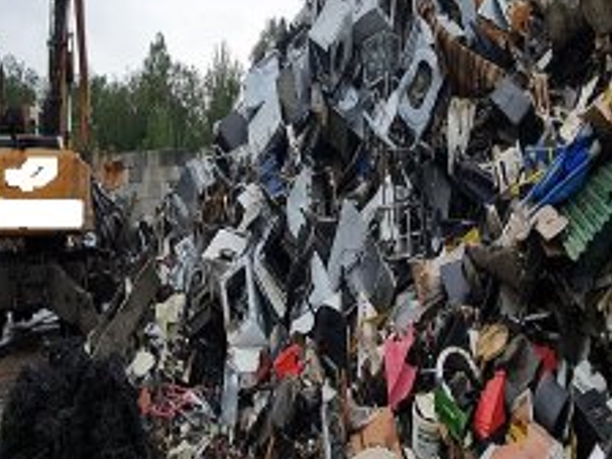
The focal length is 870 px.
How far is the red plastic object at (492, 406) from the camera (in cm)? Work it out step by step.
Edges: (496, 370), (496, 438)
True size: about 29.7 cm
Size in the image = 438 - 370 = 68 px
Depth = focal length * true size / size in the image = 870 * 29.7 / 68 = 380.0 cm
